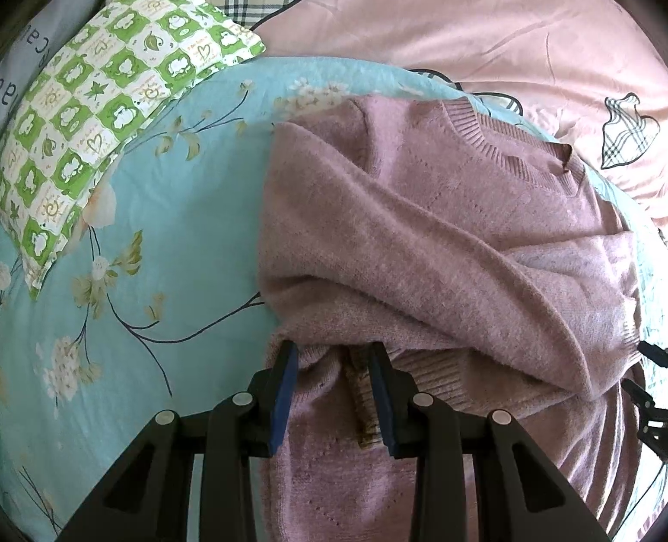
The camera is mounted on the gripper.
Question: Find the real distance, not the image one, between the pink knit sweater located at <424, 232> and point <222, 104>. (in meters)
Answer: 0.198m

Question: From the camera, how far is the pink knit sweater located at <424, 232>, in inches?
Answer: 4.9in

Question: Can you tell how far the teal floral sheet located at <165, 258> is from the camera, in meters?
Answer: 0.145m

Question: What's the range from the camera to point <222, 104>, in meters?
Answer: 0.183m

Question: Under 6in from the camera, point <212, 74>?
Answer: No

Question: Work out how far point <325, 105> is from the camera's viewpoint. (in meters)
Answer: 0.191m

